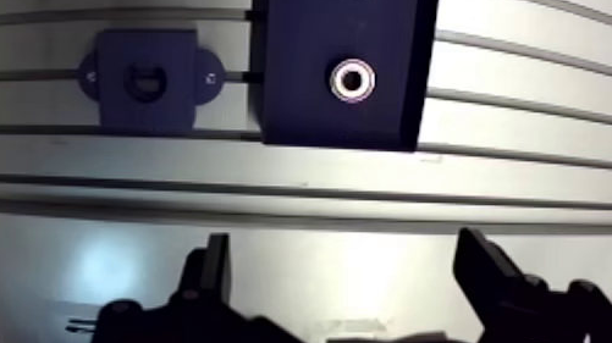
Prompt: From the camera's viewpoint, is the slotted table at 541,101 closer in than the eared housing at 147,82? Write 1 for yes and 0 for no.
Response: 0

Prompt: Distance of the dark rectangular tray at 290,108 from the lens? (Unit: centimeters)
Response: about 37.4 cm

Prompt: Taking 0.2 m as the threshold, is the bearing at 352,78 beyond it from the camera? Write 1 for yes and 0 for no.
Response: 1

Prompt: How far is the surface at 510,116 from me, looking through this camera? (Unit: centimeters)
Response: about 40.2 cm

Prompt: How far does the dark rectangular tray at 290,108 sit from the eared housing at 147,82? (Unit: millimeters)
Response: about 114 mm

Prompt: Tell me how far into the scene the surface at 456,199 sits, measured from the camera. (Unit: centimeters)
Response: about 43.9 cm

